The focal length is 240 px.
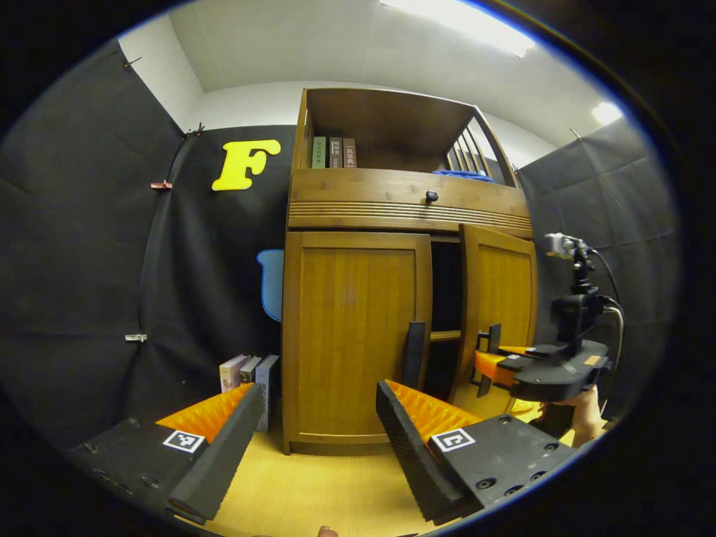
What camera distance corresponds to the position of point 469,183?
488 mm

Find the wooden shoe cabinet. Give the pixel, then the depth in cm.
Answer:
(402, 216), 46.5 cm

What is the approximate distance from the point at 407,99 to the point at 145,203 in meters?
1.091

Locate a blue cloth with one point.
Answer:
(462, 174)

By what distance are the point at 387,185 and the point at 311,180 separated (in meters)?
0.160

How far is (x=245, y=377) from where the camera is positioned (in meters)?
0.515

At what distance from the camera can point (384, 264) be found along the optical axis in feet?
1.494

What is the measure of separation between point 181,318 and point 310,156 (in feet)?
2.798

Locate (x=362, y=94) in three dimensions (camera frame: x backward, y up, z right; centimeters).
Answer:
(-58.3, 64.0, 4.9)

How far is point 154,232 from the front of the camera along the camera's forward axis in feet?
2.323

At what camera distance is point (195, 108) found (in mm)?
972

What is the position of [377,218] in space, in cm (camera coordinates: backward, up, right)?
(-45.9, 11.0, 3.9)

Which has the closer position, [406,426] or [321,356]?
[406,426]

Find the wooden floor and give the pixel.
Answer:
(305,492)

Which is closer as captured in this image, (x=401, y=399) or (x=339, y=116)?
(x=401, y=399)

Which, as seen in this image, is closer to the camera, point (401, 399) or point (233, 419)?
point (233, 419)

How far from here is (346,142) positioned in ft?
2.369

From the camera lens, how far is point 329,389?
16.77 inches

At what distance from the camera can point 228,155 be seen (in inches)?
33.98

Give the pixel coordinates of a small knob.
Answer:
(431, 196)

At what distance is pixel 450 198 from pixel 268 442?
85.2cm
